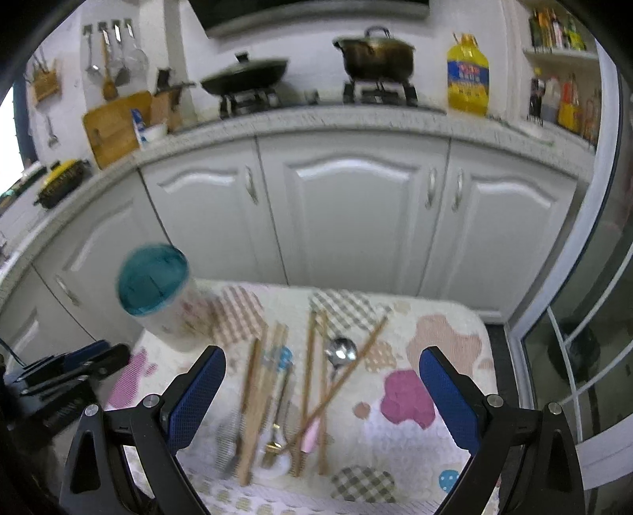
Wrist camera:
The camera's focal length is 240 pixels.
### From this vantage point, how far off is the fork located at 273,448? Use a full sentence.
Relative to the camera, the fork located at 273,448 sits at a depth of 23.2 cm.

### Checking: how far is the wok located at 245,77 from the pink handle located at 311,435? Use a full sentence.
The estimated distance from the pink handle located at 311,435 to the wok located at 245,77 is 88.5 cm.

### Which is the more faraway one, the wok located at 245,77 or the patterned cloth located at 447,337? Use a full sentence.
Seen from the camera, of the wok located at 245,77 and the patterned cloth located at 447,337 the further one is the wok.

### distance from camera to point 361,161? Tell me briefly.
Along the camera's viewing axis, point 361,161 is 50.0 cm out.

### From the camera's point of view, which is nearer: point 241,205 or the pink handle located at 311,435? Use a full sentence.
Checking point 241,205 against the pink handle located at 311,435, the one with less depth is the pink handle located at 311,435.

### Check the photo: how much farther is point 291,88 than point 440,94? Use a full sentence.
Taking point 440,94 as the reference, point 291,88 is farther away by 12.2 cm.

